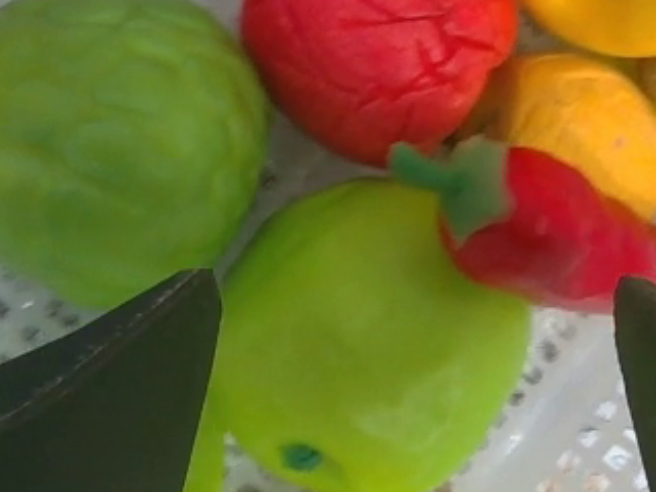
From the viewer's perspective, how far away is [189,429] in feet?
0.456

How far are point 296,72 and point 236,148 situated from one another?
1.00 inches

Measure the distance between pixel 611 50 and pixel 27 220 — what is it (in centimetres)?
13.5

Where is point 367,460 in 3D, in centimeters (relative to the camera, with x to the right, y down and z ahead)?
(0.9, 4.8, 18.3)

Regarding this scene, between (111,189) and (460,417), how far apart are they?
0.090 metres

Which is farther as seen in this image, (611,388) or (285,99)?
(611,388)

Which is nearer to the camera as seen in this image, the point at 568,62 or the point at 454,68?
the point at 454,68

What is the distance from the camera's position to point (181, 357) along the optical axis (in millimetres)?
134

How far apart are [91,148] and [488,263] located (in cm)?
8.1

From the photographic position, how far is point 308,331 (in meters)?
0.179

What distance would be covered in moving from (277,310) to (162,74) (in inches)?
2.22

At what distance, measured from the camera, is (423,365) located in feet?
0.579

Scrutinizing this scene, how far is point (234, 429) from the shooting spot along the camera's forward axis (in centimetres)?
19.9

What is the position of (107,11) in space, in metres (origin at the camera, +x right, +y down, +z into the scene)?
(-0.046, -0.050, 0.173)

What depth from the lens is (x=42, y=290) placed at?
23.7 centimetres

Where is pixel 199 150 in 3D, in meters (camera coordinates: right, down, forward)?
(-0.026, -0.020, 0.169)

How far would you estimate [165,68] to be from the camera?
0.550 feet

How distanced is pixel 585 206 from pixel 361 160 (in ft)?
0.202

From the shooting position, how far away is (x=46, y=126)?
161 millimetres

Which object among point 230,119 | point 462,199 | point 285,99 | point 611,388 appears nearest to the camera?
point 462,199

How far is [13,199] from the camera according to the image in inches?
6.46

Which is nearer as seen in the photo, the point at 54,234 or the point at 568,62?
the point at 54,234

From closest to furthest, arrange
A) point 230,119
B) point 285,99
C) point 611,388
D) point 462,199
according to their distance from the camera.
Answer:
point 462,199 < point 230,119 < point 285,99 < point 611,388
